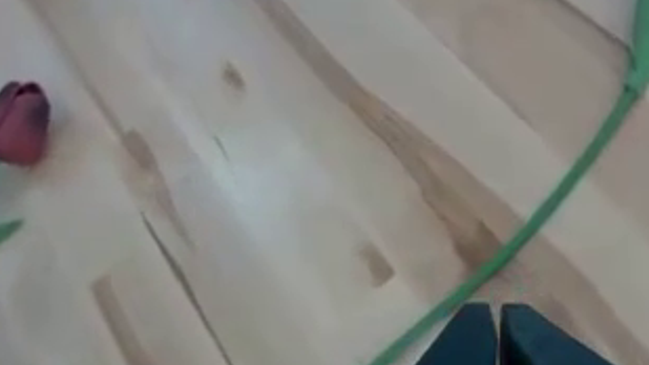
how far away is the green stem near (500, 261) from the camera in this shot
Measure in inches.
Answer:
11.0 in.
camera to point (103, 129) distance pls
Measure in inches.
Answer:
16.5 in.
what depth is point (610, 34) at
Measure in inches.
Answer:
11.6 in.
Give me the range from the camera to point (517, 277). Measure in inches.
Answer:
10.8 in.
